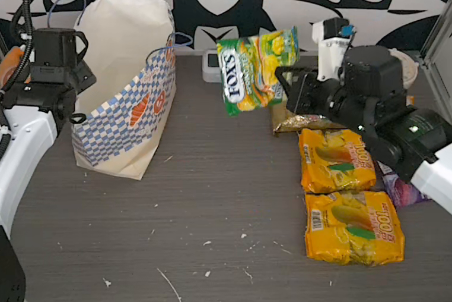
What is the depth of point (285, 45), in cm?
74.8
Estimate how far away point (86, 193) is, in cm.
98.0
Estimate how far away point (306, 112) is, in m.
0.67
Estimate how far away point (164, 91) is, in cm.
93.7
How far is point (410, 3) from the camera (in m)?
1.15
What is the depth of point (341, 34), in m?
0.65
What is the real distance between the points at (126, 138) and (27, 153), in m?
0.36
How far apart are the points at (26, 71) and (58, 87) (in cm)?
7.6
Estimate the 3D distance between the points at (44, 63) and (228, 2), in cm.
61.8
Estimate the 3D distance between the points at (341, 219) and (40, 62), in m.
0.63
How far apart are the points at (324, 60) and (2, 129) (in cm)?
44.6
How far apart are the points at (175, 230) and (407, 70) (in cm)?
72.6
